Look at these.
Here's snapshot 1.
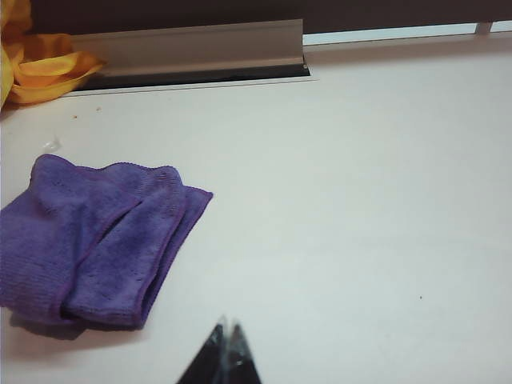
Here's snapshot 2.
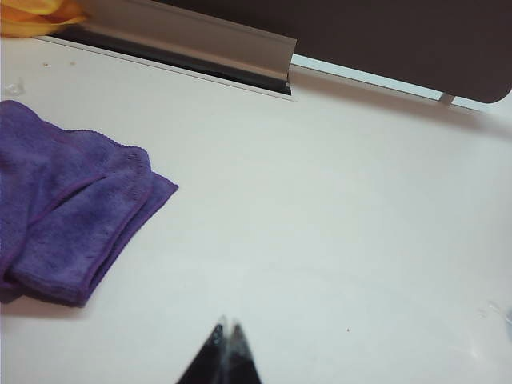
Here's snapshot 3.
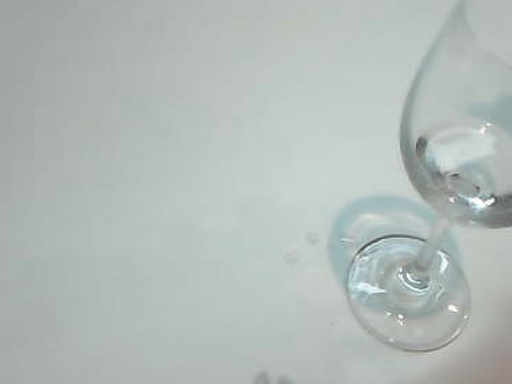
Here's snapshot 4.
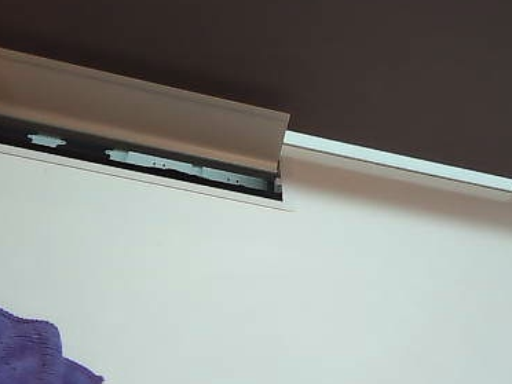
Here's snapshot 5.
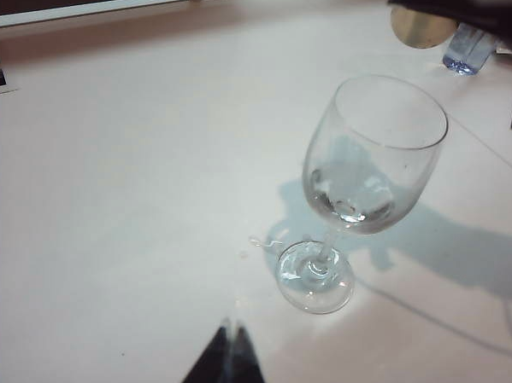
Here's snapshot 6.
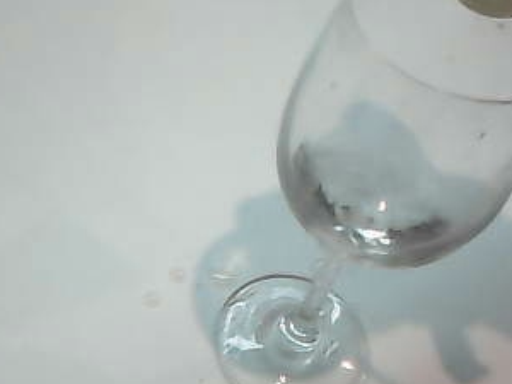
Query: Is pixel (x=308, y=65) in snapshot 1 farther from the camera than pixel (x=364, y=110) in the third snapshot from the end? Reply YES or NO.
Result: NO
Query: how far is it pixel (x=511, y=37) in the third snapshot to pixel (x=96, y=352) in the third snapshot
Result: About 0.252 m
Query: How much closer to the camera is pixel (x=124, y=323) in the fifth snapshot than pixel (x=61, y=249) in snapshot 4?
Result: 0.151 m
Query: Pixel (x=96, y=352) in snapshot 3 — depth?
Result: About 0.336 m
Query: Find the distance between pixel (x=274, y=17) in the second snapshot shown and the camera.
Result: About 0.592 m
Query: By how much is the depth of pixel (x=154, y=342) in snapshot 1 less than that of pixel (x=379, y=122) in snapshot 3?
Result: 0.221 m
